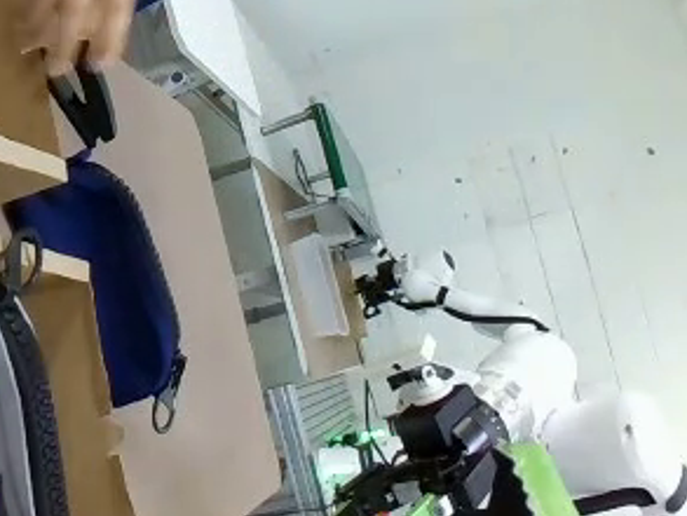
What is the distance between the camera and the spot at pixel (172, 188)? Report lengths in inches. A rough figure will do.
43 inches.
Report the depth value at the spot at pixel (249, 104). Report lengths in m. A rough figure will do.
It's 1.74 metres away.
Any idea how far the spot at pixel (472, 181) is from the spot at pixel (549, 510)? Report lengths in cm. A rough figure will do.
It comes to 373 centimetres.
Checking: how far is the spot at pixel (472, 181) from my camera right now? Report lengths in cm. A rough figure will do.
About 379 centimetres from the camera.
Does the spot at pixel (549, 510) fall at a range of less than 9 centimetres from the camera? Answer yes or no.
no
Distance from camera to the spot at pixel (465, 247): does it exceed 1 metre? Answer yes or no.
yes
